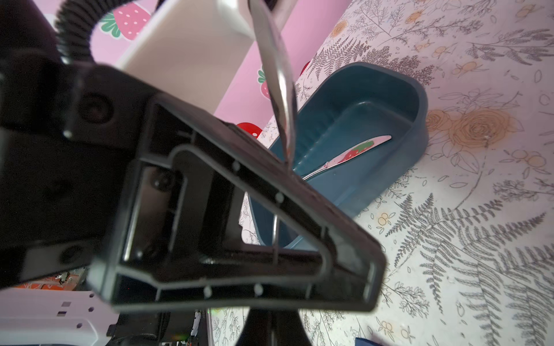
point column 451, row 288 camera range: 6.4 inches.
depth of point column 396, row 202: 8.6 inches.
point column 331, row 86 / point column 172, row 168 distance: 11.2 inches.
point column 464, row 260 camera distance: 6.4 inches.
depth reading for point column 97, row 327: 10.7 inches.
